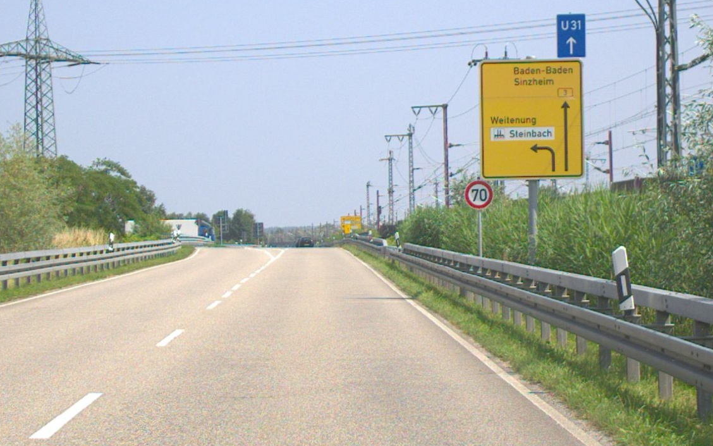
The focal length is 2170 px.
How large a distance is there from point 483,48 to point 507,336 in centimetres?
1852

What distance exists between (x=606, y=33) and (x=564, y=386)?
25685 millimetres

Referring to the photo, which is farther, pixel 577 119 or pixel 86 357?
pixel 577 119

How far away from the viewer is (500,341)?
2578 centimetres

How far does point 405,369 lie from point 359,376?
107 cm

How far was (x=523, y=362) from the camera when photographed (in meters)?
22.2

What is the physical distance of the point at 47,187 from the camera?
2581 inches

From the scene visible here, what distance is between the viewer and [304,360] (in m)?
22.6

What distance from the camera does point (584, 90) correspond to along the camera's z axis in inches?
1731

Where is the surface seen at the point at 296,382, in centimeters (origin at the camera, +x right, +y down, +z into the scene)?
(-55, 143, 1955)

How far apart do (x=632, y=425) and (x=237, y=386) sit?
4.74 metres

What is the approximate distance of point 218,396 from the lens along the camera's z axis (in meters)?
18.2

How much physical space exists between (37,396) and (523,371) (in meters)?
5.28

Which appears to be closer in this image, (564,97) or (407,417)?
(407,417)

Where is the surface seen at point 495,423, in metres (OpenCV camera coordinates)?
(1.03, 1.46, 15.93)

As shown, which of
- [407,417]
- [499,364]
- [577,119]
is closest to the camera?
[407,417]

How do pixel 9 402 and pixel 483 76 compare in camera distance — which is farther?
pixel 483 76

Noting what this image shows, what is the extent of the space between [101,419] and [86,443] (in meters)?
1.71

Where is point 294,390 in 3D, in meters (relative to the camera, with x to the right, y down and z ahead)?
(-0.54, 1.44, 18.76)

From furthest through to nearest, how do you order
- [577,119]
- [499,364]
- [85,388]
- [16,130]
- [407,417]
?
[16,130] → [577,119] → [499,364] → [85,388] → [407,417]

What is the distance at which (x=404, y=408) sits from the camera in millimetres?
17003

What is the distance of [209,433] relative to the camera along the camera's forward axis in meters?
15.1

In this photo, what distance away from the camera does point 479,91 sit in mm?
43984
